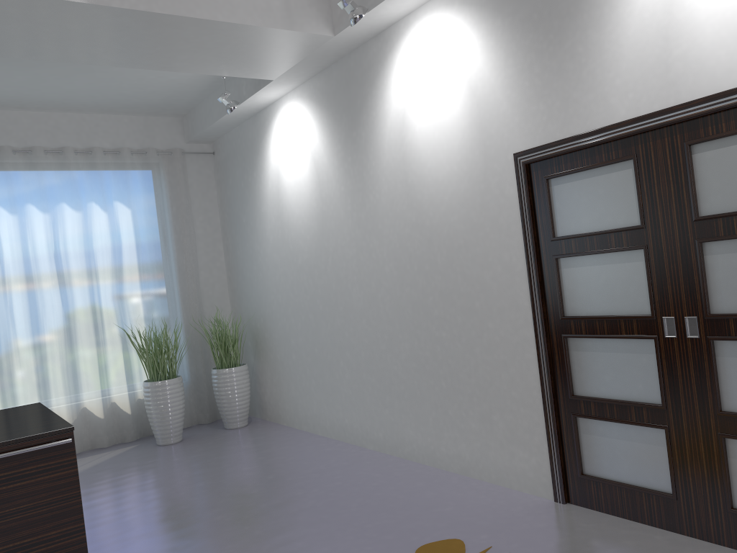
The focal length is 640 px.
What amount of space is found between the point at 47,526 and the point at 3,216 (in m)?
4.01

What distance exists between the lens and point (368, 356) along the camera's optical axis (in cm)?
522

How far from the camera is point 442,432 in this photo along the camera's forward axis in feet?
14.9

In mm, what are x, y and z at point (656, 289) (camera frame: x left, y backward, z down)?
(-1412, -3125, 65)

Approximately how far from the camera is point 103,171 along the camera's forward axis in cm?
672

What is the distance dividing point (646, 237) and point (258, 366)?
15.9 ft

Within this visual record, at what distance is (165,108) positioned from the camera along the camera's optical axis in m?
6.91

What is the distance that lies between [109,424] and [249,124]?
11.3ft

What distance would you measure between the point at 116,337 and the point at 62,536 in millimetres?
3658

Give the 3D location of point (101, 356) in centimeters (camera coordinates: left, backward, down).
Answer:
(277, -662, 83)

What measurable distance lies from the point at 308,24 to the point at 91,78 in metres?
2.40

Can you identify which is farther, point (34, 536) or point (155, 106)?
point (155, 106)

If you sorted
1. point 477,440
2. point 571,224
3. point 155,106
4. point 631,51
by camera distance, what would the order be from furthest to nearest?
point 155,106 → point 477,440 → point 571,224 → point 631,51

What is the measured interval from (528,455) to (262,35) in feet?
10.9

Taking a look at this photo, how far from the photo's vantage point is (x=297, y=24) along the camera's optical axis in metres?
4.46

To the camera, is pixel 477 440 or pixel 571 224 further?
pixel 477 440

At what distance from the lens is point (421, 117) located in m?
4.40

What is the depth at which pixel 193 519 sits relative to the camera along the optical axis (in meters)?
4.18

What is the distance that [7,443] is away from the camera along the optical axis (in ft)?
10.3

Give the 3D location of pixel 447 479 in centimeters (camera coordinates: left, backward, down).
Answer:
(-54, -436, 139)

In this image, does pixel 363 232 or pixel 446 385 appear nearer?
pixel 446 385

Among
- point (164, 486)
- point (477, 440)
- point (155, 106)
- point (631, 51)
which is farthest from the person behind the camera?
point (155, 106)

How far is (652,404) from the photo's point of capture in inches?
126
